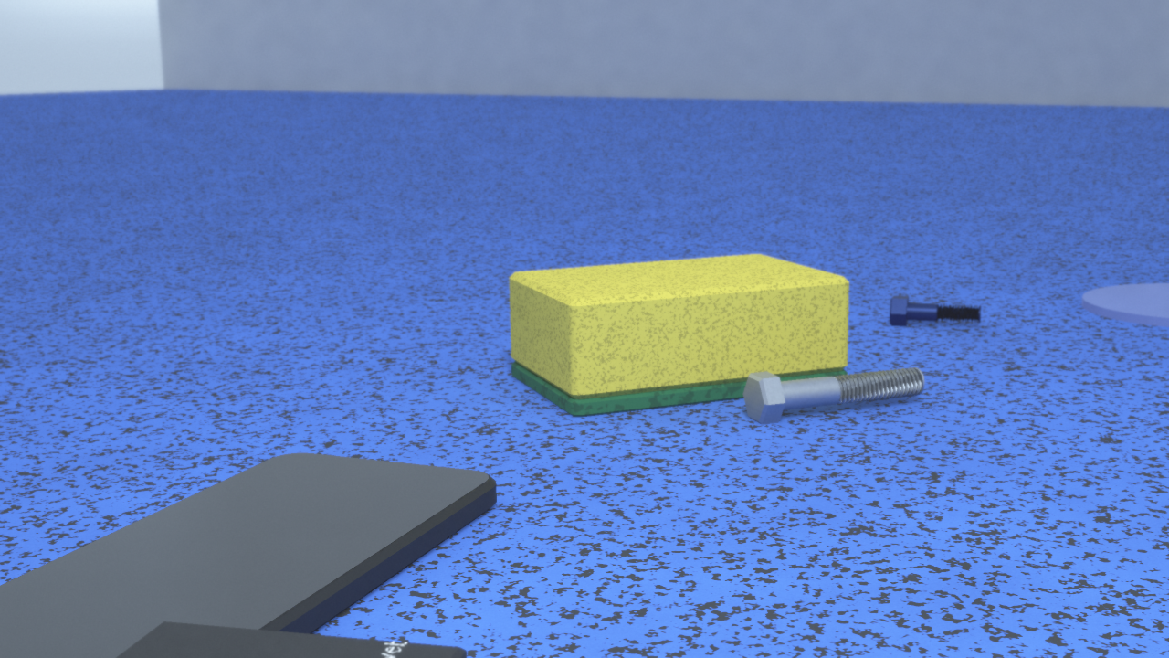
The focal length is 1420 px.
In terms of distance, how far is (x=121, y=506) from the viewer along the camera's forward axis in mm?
397

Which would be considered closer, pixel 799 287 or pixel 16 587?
pixel 16 587

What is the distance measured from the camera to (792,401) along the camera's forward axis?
1.552 ft

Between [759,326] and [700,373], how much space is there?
0.089ft

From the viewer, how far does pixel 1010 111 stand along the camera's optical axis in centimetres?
251.7

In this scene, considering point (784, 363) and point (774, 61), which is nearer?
point (784, 363)

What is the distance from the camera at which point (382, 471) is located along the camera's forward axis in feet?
1.31

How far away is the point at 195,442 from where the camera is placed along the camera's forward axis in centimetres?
46.1

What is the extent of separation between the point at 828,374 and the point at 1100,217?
1.841 ft

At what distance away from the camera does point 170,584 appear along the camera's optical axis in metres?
0.32

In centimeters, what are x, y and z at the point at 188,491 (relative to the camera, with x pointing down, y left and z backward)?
(4.7, 11.4, -41.0)

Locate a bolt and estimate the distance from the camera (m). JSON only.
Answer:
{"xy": [928, 312], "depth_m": 0.624}

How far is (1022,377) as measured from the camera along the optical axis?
53.0cm

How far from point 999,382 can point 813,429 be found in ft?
0.33

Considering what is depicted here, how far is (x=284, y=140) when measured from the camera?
204.2cm

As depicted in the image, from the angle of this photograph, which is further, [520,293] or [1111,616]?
[520,293]

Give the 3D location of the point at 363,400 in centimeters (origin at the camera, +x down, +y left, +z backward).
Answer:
(2.6, 8.0, -51.3)

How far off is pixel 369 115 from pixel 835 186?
66.24 inches
